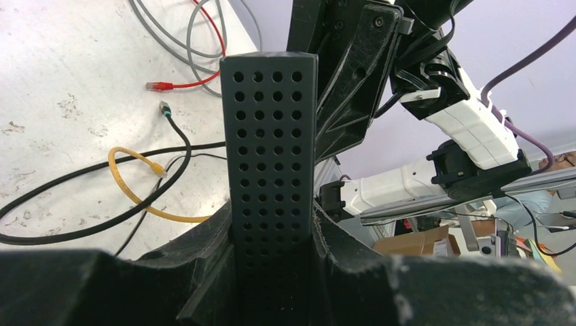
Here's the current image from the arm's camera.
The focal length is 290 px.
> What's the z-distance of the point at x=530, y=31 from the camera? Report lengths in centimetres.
64.6 centimetres.
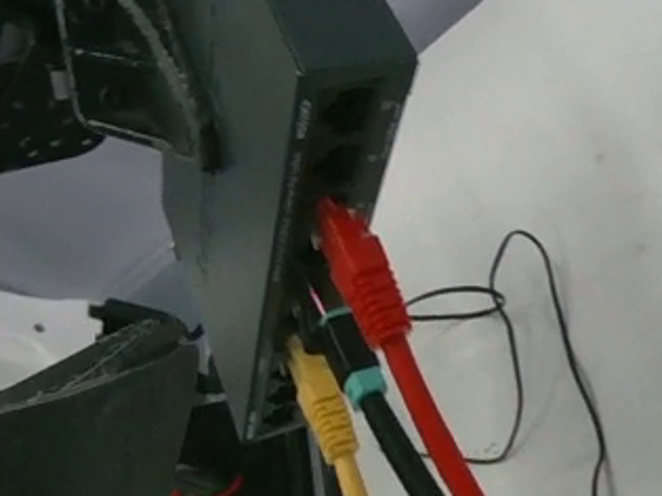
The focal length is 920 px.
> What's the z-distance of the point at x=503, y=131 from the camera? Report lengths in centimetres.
64.3 centimetres.
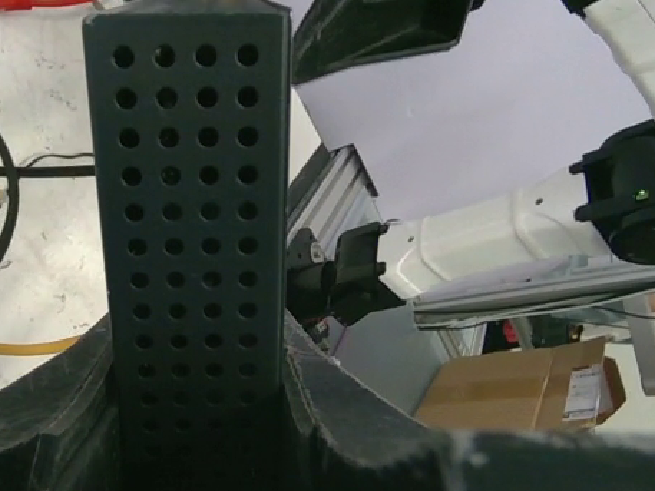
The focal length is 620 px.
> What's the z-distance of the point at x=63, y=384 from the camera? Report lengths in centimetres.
8.5 centimetres.
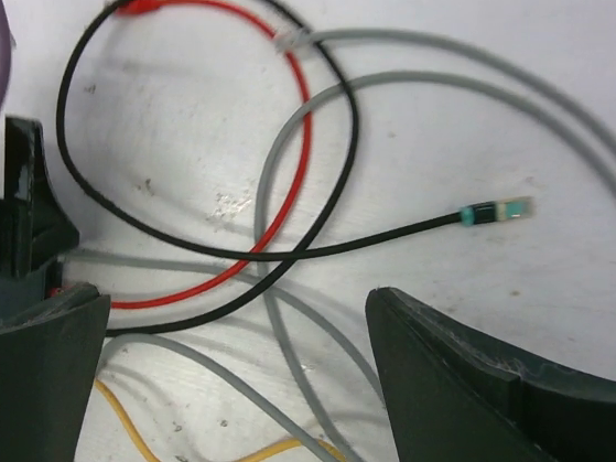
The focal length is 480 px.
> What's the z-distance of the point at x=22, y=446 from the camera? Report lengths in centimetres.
8.6 centimetres.
